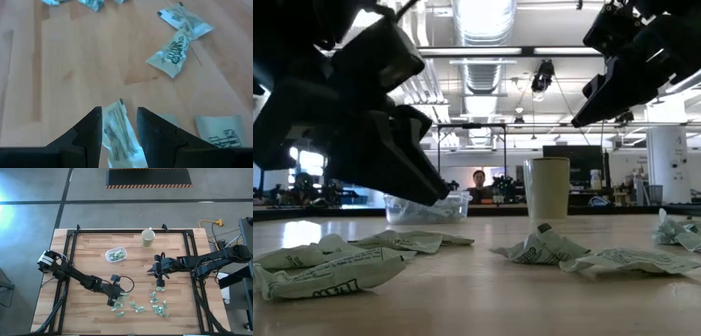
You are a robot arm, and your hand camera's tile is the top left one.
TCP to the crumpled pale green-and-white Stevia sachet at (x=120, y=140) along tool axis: 1.2 cm
